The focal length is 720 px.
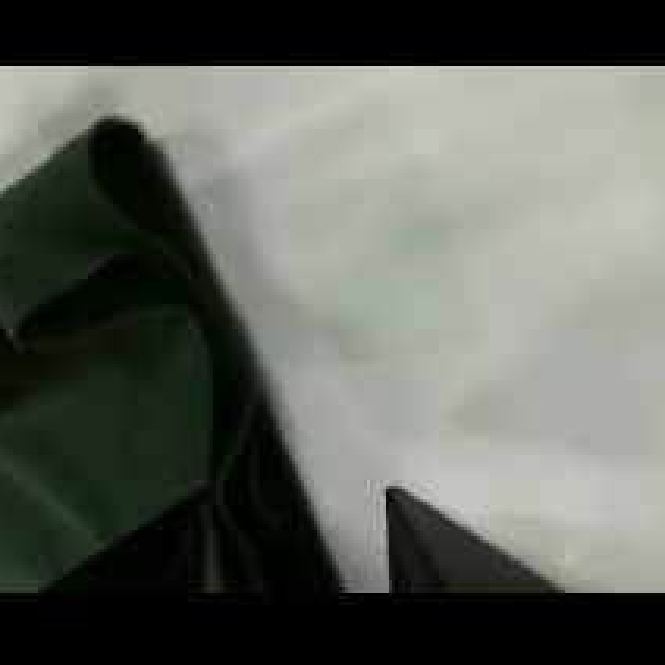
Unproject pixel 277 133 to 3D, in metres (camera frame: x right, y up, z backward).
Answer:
(-0.013, 0.048, -0.176)

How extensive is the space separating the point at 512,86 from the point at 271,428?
120 mm

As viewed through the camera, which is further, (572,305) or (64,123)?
(64,123)

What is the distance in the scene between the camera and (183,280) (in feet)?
0.69

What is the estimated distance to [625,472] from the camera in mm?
153

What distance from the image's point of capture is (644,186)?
132 millimetres

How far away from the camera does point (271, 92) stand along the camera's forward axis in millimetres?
173

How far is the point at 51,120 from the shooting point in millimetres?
226

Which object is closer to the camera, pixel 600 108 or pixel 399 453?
pixel 600 108

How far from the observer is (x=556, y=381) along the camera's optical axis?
0.16 metres

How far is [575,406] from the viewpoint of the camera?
0.15 m

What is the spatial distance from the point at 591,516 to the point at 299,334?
0.09 m

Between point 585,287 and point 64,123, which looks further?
point 64,123

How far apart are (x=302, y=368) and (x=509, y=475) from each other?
0.06 metres

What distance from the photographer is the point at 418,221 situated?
162 millimetres

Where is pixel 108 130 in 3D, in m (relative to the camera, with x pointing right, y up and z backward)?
(-0.064, 0.058, -0.207)

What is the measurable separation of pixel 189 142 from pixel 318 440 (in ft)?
0.30

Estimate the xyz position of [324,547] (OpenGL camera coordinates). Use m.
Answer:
(-0.002, -0.068, -0.225)

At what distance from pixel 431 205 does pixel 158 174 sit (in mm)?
86

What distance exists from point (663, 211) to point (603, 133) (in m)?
0.02

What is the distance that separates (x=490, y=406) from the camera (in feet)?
0.55
